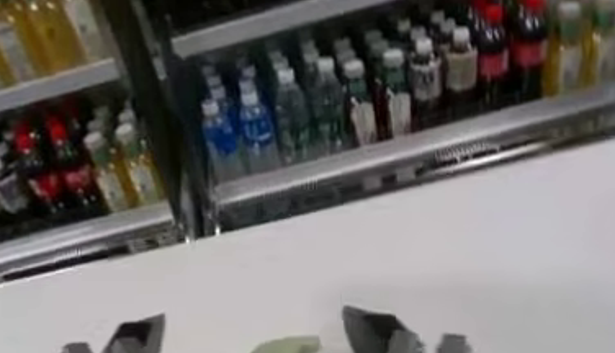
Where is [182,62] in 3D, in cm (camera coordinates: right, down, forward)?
(-25.6, -23.0, 109.4)

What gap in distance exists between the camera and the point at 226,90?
1.193 meters

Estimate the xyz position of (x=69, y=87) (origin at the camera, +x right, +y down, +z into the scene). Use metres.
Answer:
(-0.457, -0.172, 1.005)

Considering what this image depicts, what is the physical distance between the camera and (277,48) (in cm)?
123.5

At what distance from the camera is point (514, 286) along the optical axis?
314mm

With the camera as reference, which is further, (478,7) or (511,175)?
(478,7)

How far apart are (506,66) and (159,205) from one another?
2.520 ft

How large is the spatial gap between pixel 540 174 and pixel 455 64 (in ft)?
2.592

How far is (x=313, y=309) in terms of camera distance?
32.1 centimetres

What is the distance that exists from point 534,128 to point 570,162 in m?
0.814

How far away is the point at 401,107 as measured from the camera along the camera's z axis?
1161 mm

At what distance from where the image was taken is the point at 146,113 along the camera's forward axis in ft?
3.225

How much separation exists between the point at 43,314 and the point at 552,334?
1.028 ft

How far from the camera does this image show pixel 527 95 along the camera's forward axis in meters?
1.203

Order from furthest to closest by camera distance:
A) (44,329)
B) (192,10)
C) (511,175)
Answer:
(192,10)
(511,175)
(44,329)

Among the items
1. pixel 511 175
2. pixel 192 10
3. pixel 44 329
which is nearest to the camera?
pixel 44 329

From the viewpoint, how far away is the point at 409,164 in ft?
3.776

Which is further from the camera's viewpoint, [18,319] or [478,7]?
[478,7]

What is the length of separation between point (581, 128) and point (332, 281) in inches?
39.47

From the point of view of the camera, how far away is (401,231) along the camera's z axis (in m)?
0.366

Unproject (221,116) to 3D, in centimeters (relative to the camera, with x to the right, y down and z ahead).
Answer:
(-18.1, -12.3, 112.4)

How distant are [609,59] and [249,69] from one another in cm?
74.1
